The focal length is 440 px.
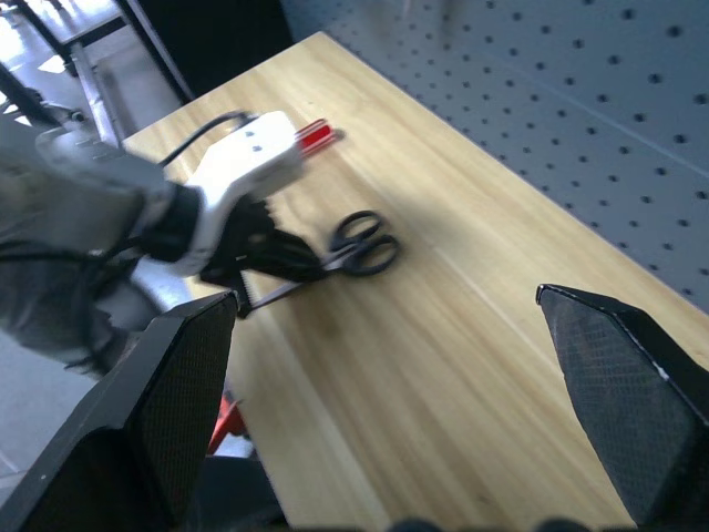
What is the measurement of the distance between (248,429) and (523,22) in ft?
1.08

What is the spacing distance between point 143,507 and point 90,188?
198 mm

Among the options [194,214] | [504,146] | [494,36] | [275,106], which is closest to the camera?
[194,214]

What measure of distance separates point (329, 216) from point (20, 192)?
24.1cm

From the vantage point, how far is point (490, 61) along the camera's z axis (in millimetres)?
320

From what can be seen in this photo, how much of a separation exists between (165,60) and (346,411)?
30.15 inches

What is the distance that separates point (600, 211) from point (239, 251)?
0.26 meters

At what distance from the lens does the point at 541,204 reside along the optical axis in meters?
0.35

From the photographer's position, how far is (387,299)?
0.34 meters

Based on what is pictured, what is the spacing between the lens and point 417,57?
16.03 inches

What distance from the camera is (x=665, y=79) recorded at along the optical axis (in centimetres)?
21.6

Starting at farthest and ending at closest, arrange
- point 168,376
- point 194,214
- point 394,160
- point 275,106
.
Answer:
point 275,106
point 394,160
point 194,214
point 168,376

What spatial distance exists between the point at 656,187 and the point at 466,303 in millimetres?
139

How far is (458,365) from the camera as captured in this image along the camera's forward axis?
0.30 meters

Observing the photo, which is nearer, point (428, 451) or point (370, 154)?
point (428, 451)

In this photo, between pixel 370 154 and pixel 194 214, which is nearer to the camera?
pixel 194 214

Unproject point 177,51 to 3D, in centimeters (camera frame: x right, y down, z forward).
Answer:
(-29.5, -37.1, 74.7)

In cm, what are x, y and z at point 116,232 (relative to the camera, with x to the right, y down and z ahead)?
(-12.9, -1.9, 24.1)

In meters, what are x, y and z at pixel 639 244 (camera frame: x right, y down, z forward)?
(0.201, -0.015, 0.296)

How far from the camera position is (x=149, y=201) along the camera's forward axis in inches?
9.52

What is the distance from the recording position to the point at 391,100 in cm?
46.8

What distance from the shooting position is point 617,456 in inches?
2.94
